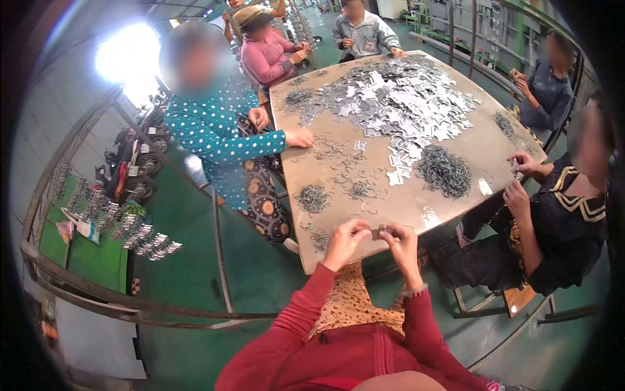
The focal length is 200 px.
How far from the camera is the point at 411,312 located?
337 millimetres

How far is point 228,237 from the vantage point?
158.3 centimetres

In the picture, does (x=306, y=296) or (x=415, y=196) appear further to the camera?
(x=415, y=196)

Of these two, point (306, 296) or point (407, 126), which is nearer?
point (306, 296)

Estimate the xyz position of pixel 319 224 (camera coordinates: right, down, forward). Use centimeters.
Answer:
(0.7, 7.7, 59.8)

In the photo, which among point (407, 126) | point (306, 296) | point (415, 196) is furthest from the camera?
point (407, 126)

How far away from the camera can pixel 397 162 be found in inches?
24.70

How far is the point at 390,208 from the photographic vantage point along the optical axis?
0.558 meters

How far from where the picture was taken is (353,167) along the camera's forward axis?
26.24 inches

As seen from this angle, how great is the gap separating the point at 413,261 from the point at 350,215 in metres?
0.253

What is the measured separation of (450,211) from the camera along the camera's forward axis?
500 mm

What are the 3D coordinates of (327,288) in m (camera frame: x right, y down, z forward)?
(0.024, 0.192, 0.404)

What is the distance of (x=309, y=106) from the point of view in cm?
92.2

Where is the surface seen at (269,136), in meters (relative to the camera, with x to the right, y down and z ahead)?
(-0.171, -0.226, 0.688)

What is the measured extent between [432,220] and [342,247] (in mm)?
301

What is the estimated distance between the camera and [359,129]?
750 mm

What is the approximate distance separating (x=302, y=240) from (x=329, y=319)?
0.807ft

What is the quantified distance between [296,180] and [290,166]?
8.2 centimetres

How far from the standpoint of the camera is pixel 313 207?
627 mm

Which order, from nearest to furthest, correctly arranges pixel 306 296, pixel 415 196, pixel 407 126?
1. pixel 306 296
2. pixel 415 196
3. pixel 407 126

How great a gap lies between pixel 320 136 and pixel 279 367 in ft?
2.513

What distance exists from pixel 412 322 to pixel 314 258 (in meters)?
0.319
